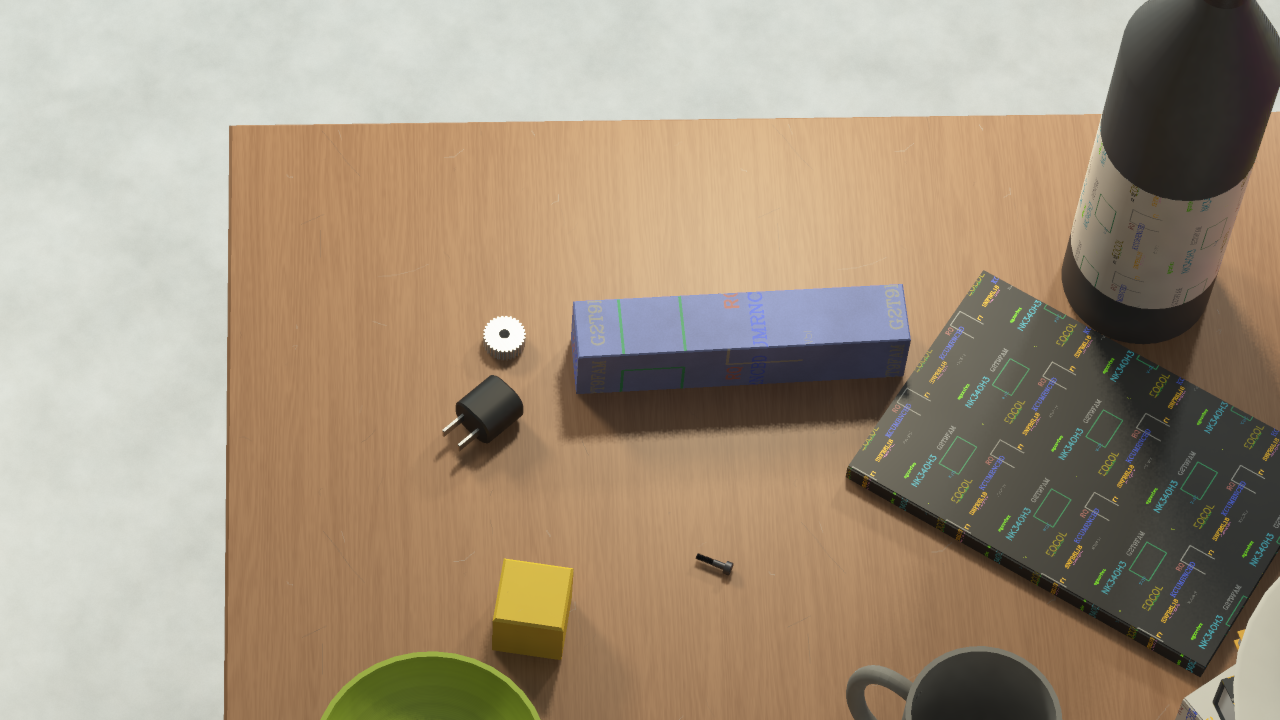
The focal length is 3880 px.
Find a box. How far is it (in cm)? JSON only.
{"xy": [739, 338], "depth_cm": 219.7}
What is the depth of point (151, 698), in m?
2.945
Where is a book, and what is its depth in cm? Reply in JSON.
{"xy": [1083, 471], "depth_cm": 219.8}
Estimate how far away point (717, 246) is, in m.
2.277
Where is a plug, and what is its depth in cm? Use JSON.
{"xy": [486, 411], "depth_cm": 218.7}
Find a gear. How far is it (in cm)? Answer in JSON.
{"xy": [501, 332], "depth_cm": 223.3}
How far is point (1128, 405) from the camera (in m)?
2.221
